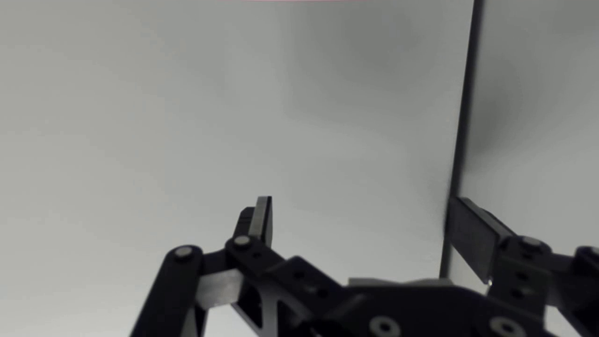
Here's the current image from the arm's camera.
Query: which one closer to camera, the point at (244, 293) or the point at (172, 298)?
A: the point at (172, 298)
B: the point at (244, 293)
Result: A
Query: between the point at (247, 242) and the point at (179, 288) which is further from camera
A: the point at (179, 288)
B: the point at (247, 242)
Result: B
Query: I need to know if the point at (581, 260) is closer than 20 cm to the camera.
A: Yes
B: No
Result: A
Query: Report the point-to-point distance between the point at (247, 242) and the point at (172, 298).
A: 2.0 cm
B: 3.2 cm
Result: B
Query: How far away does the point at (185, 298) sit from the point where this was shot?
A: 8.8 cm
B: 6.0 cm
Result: A
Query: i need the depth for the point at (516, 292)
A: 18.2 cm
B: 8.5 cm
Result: B
